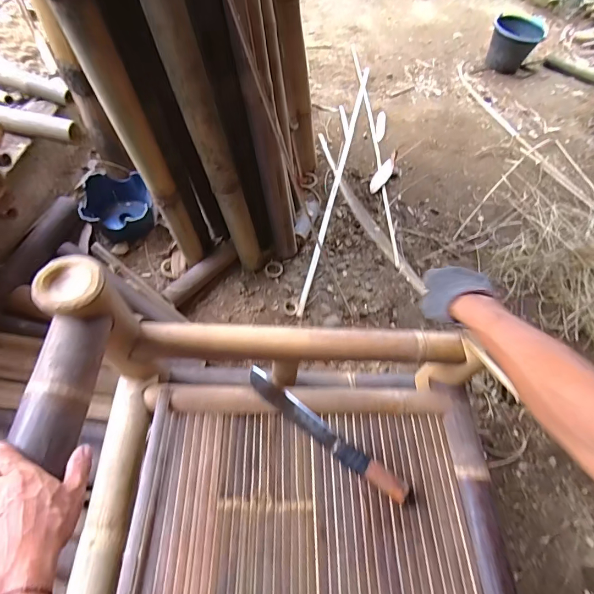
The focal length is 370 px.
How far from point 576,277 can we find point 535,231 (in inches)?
8.48

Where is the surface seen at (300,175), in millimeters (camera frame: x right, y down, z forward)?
(14, -475, 1439)

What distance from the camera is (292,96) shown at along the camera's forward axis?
1.168 metres

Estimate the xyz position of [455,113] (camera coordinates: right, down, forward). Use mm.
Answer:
(766, -888, 1780)

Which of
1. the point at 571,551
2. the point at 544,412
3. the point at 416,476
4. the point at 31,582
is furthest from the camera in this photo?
the point at 571,551

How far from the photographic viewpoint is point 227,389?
0.707 meters

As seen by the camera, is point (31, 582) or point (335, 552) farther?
point (335, 552)

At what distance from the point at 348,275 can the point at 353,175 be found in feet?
1.672

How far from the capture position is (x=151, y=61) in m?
0.787

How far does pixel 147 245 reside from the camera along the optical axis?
4.008ft

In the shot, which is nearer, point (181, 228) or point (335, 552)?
point (335, 552)

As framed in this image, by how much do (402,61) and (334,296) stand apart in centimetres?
159.4

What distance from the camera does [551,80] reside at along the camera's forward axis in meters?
2.009

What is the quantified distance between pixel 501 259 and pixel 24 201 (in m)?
1.590

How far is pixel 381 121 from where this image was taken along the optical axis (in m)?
1.710

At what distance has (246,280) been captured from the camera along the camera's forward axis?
3.960 feet

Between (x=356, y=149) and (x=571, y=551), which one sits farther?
(x=356, y=149)

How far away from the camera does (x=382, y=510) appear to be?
62.9 centimetres

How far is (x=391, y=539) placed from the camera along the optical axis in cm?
60.7

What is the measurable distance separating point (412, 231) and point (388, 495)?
99.1 cm

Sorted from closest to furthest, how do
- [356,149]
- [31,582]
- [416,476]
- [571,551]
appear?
[31,582]
[416,476]
[571,551]
[356,149]

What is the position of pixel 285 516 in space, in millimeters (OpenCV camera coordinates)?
(-19, 365, 613)

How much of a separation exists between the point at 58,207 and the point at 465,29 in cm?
244.3
